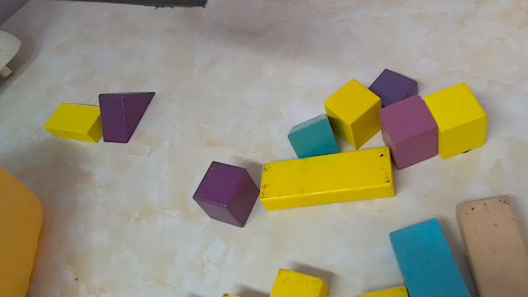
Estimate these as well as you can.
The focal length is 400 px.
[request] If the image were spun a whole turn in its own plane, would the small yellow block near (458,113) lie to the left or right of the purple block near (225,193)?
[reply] right
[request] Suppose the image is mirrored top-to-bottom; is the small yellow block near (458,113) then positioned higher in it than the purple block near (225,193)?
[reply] no
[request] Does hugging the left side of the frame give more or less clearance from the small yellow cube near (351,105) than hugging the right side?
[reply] more
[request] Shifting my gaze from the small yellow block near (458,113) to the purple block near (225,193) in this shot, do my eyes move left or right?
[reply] left
